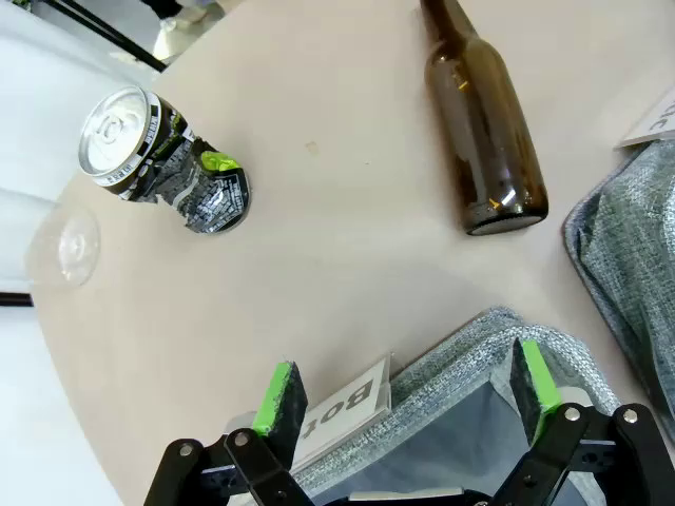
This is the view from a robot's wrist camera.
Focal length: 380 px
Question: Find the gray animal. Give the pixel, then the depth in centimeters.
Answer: This photo doesn't show any gray animal.

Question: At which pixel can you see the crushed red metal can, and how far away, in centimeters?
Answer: I can't see the crushed red metal can here.

